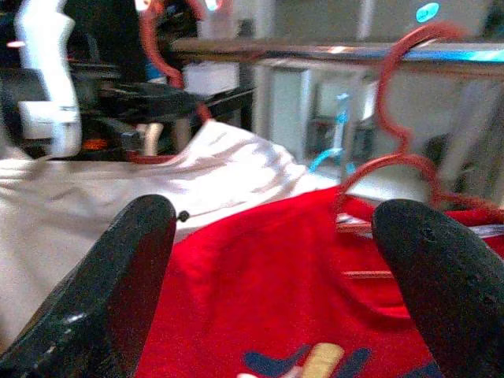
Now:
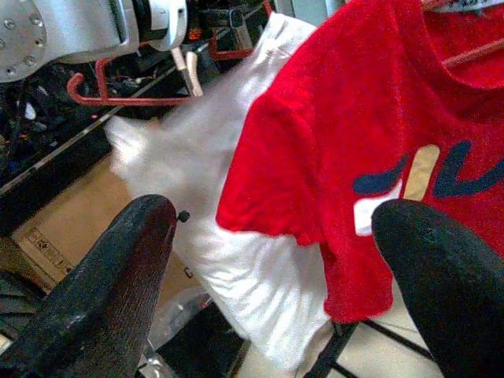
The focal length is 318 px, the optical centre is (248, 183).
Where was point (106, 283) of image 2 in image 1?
on the gripper
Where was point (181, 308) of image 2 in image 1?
out of view
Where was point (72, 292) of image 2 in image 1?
on the gripper
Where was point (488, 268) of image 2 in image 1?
on the gripper
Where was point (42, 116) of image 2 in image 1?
out of view
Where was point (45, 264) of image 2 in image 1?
out of view
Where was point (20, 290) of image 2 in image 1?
out of view
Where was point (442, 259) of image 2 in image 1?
on the gripper
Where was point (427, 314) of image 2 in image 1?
on the gripper
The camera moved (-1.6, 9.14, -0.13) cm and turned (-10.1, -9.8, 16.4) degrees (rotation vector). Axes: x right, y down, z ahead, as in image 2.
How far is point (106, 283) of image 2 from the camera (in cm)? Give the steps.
Match in image 1: it moves with the camera, so can't triangulate
Depth ≈ 6.3 cm
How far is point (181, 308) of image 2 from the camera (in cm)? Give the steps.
Match in image 1: out of view, so can't triangulate
Depth ≈ 88.4 cm
